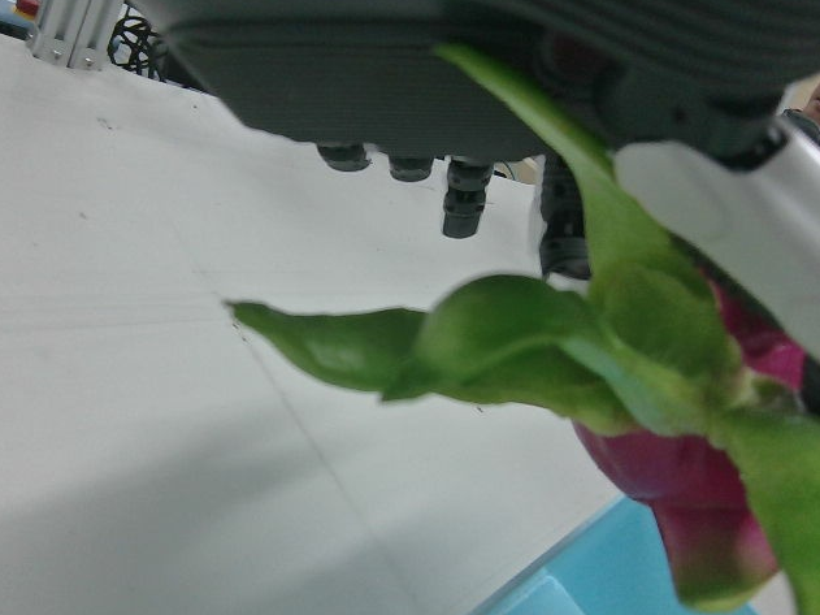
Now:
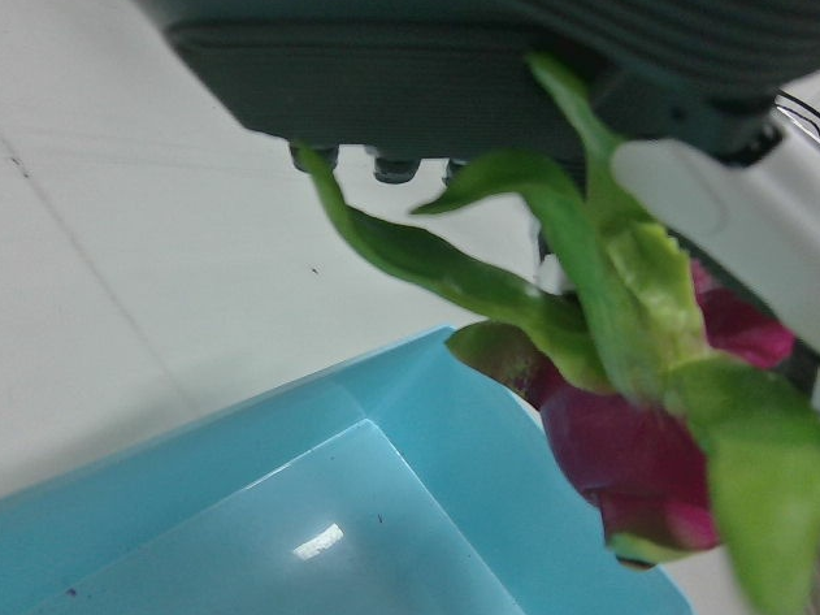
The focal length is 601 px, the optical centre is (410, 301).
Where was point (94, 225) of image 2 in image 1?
[298, 381]
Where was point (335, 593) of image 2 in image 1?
out of view
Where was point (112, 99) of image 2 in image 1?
[299, 254]
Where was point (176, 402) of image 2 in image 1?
[381, 564]
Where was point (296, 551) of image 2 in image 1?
out of view
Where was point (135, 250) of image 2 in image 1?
[332, 403]
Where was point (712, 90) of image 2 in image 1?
on the gripper
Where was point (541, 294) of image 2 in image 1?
moved
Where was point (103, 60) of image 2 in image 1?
[289, 217]
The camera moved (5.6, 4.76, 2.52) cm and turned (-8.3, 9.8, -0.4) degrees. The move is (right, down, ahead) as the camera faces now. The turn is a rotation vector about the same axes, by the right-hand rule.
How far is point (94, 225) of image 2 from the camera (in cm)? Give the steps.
In image 1: (298, 381)
Lens distortion: small
With the camera's turn undone = (298, 381) rotated by (8.3, -9.8, 0.4) degrees = (188, 294)
Disparity in x = 188 − 94 = 94 px
Pixels from centre = 188 − 410 = -222 px
Depth = (focal length × move right − pixels from centre × move ahead) ÷ disparity = (601 × 5.6 − (-222) × 2.52) ÷ 94 = (3365.6 − (-559.44)) ÷ 94 = 3925.04 ÷ 94 = 41.8 cm
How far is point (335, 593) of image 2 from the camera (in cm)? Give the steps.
In image 1: out of view, so can't triangulate
Depth ≈ 33.6 cm
